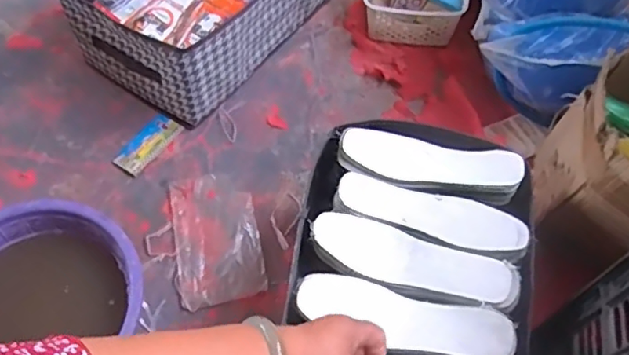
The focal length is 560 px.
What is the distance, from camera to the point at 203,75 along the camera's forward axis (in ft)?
2.890

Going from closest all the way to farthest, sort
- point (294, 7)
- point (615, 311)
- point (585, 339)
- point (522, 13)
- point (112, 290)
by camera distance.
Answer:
1. point (615, 311)
2. point (585, 339)
3. point (112, 290)
4. point (522, 13)
5. point (294, 7)

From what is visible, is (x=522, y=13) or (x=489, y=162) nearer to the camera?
(x=489, y=162)

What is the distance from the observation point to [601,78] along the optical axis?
28.28 inches

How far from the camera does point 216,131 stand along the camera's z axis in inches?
38.23

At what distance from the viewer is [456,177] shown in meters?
0.720

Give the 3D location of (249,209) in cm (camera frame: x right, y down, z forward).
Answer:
(-10.4, 5.1, 89.1)

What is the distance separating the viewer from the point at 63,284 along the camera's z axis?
795 mm

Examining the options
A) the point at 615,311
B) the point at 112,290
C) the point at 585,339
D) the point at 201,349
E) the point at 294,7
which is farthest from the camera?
the point at 294,7

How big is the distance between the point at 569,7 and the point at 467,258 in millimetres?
462

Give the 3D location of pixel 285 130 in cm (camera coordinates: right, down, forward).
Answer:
(-5.0, -8.1, 97.1)

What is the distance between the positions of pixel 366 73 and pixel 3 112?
67.8 centimetres

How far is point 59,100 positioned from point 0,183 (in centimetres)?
18.8

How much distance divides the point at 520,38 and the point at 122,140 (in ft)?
2.208

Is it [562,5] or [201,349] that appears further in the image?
[562,5]

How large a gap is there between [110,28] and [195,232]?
34.9 cm

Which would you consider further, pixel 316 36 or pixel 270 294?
pixel 316 36

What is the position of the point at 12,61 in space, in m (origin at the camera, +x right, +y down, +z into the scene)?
(-0.588, -0.226, 1.086)

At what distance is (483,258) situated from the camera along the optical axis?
65.2 centimetres

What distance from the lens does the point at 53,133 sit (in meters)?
0.972

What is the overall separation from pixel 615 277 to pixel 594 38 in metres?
0.435

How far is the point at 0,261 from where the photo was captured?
0.796m

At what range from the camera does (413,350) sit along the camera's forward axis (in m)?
0.592
